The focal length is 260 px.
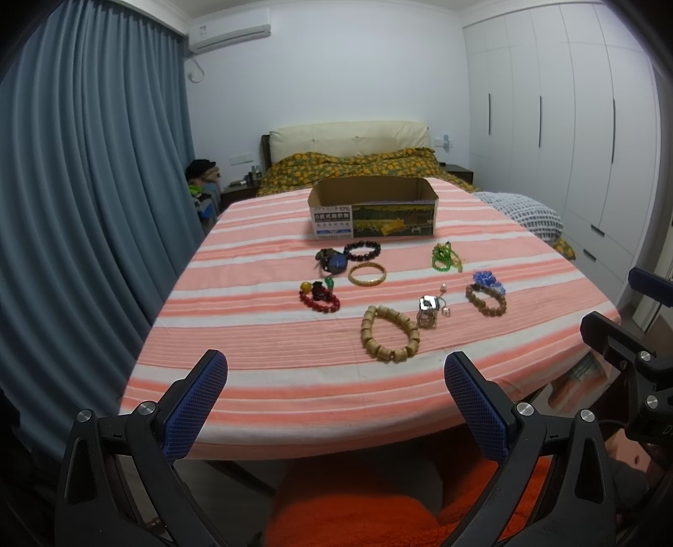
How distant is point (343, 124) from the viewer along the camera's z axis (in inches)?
89.02

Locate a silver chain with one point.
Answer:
(429, 312)

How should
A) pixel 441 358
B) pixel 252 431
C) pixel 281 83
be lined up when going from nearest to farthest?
1. pixel 252 431
2. pixel 441 358
3. pixel 281 83

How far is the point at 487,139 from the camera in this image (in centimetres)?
221.3

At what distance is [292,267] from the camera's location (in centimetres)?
49.8

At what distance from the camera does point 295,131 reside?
224.3 cm

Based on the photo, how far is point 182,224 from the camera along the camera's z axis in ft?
5.891

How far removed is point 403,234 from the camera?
22.37 inches

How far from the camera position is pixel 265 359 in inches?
12.47

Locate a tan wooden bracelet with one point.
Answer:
(389,333)

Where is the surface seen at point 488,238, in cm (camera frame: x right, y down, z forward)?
(37.0, -9.5, 53.7)

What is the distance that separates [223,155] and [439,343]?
2.861m

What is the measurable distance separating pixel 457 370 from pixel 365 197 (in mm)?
677

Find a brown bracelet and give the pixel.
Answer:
[486, 300]

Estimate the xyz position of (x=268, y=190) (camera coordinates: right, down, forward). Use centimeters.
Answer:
(-55.6, -74.8, 208.6)

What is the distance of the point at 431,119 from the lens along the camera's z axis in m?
2.396

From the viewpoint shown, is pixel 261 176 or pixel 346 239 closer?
pixel 346 239

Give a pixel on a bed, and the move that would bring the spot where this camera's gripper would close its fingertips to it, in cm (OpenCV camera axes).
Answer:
[358, 168], offset (22.4, -105.2, 213.0)

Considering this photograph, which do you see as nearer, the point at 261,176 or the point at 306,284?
the point at 306,284

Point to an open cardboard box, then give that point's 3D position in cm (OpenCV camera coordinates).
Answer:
(372, 211), at (8.3, -14.4, 53.9)

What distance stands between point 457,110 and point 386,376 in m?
3.248

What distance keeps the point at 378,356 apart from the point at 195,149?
2.968 metres

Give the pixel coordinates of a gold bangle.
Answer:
(367, 274)
